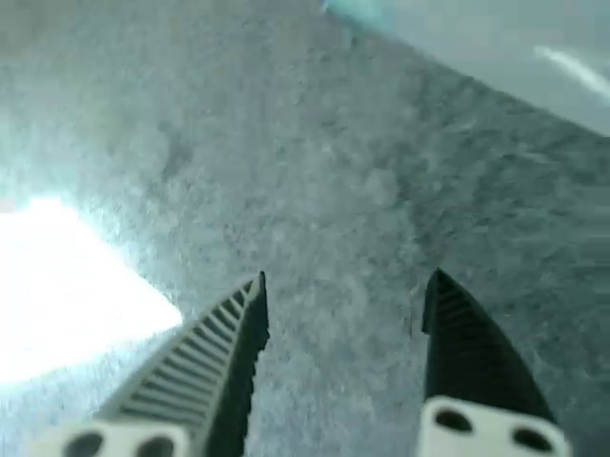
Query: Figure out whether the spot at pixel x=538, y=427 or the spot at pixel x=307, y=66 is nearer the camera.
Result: spot at pixel x=538, y=427
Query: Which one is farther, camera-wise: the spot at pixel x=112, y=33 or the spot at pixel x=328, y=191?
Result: spot at pixel x=112, y=33
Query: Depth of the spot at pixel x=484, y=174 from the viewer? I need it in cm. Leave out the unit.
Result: 23.2
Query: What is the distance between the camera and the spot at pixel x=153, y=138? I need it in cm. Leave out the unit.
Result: 30.6
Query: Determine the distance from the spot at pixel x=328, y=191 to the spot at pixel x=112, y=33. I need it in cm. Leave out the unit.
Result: 22.3
